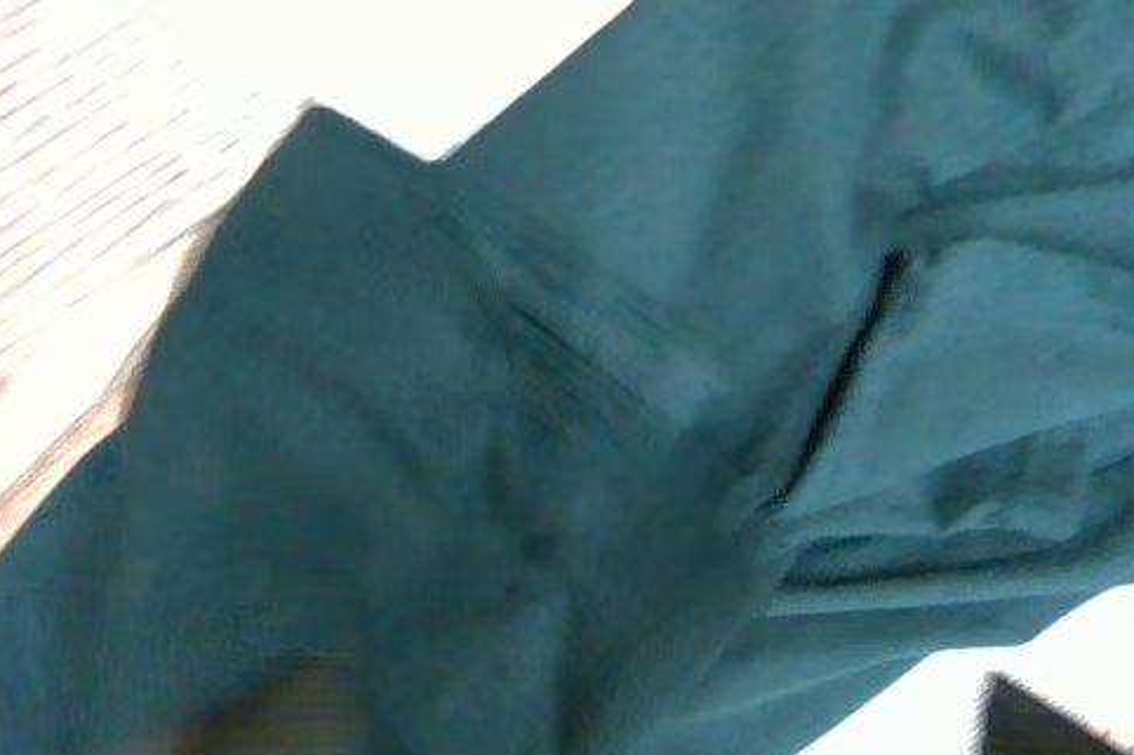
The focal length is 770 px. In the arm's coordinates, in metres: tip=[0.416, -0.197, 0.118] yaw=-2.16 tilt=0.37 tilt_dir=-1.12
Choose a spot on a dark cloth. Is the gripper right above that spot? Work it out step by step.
Dark cloth: at (862, 342)
Going straight down, the gripper lands at: (571, 490)
Offset right in the picture ≈ 0.078 m
Offset up in the picture ≈ 0.041 m
Picture right, in the arm's axes = (cos(yaw), sin(yaw)) = (cos(-2.16), sin(-2.16)) = (-0.556, -0.831)
Picture up, in the arm's axes = (-sin(yaw), cos(yaw)) = (0.831, -0.556)
Move = offset right · picture right + offset up · picture up = 0.078 · (-0.556, -0.831) + 0.041 · (0.831, -0.556) = (-0.009, -0.088) m
New position = tip + move = (0.416, -0.197) + (-0.009, -0.088) = (0.407, -0.285) m
Length of the move = √((-0.009)² + (-0.088)²) = 0.088 m
Lined up (within 0.02 m)? 0.088 ≥ 0.02, so no
